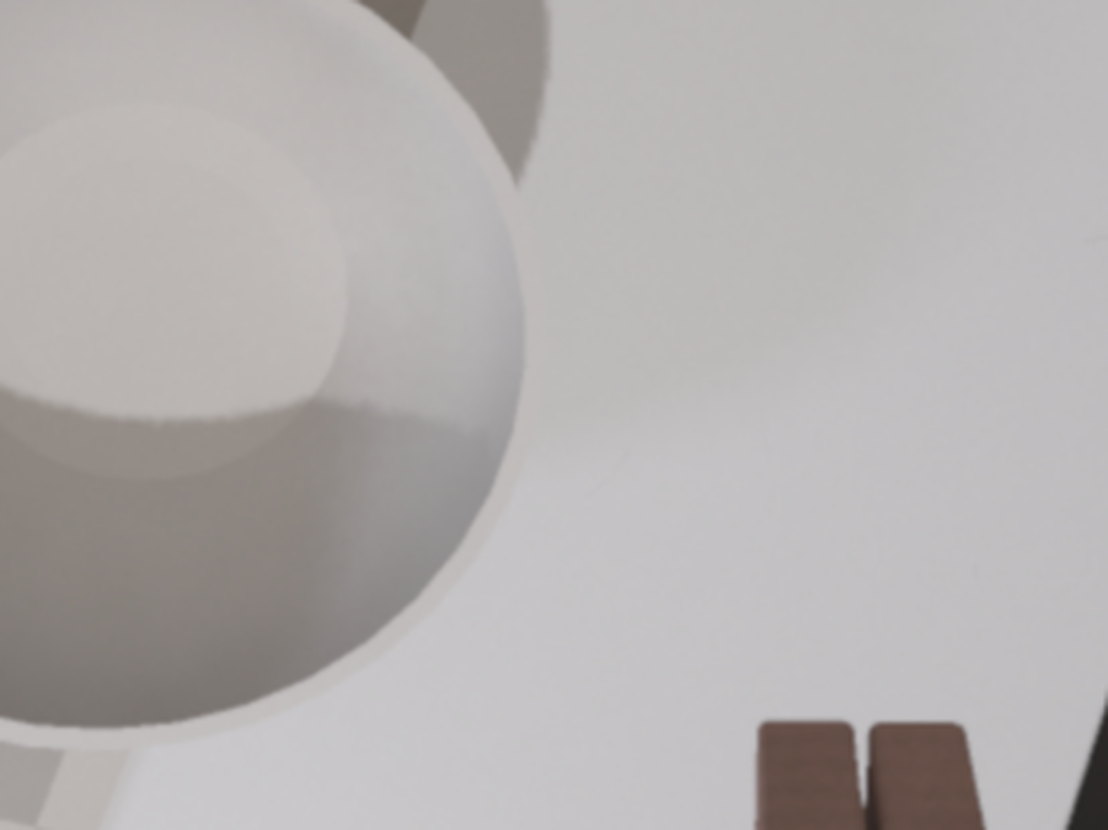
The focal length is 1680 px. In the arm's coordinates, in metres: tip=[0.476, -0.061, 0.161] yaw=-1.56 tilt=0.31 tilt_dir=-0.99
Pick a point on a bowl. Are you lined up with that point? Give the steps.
Bowl: pixel (161, 339)
Going straight down, the gripper lands at: (541, 327)
Gap right in the picture ≈ -0.060 m
Gap up in the picture ≈ 0.002 m
Picture right, in the arm's axes = (cos(yaw), sin(yaw)) = (cos(-1.56), sin(-1.56)) = (0.011, -1.000)
Picture up, in the arm's axes = (-sin(yaw), cos(yaw)) = (1.000, 0.011)
Move = gap right × picture right + gap up × picture up = -0.060 × (0.011, -1.000) + 0.002 × (1.000, 0.011) = (0.001, 0.060) m
New position = tip + move = (0.476, -0.061) + (0.001, 0.060) = (0.477, -0.001) m
Length of the move = √(0.001² + 0.060²) = 0.060 m
Lined up (within 0.02 m)? 0.060 ≥ 0.02, so no
